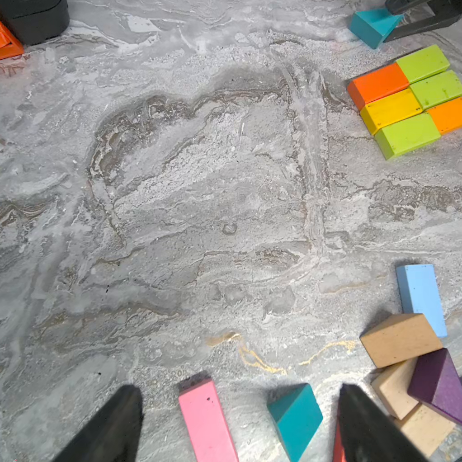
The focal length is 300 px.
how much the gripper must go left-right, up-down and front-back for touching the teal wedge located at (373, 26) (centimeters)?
14.5 centimetres right, then 12.6 centimetres up, then 33.0 centimetres forward

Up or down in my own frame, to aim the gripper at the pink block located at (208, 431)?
down

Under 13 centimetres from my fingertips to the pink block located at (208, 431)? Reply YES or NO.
NO

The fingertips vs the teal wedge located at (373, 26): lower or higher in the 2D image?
lower

